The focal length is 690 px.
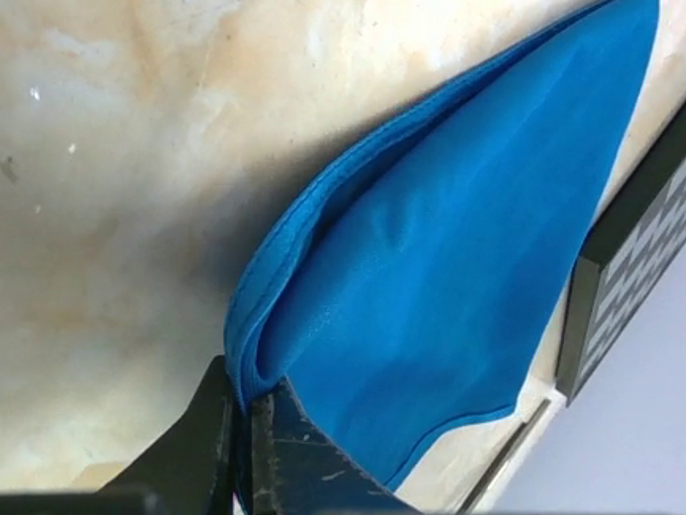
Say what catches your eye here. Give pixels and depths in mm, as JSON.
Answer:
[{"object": "cloth", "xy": [452, 257], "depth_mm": 245}]

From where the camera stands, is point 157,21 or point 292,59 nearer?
point 157,21

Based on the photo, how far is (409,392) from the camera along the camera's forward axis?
273mm

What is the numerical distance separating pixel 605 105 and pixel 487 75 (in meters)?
0.08

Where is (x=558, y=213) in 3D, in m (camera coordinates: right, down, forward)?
(0.085, -0.017, 0.289)

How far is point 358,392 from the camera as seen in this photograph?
0.23 meters

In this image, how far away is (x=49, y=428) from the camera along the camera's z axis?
0.13 meters

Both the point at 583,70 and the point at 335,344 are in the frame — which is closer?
the point at 335,344

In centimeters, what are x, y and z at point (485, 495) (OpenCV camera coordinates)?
(14.1, 24.0, 70.3)

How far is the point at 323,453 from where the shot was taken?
0.302ft

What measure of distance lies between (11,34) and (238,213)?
69mm

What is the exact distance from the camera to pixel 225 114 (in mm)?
132

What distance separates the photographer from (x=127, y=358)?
0.14 meters

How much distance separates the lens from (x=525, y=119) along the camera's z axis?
22.8 cm

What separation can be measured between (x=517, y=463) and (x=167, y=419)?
0.66 meters

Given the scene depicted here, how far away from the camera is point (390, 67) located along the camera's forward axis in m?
0.17

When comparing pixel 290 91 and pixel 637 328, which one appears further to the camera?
pixel 637 328

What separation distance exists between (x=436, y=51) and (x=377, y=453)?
161 mm
